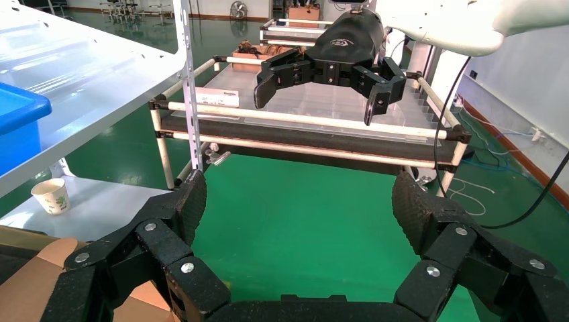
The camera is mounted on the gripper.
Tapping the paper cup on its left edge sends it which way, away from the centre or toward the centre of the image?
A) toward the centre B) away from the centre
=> A
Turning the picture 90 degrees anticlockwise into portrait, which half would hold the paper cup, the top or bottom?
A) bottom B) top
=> A
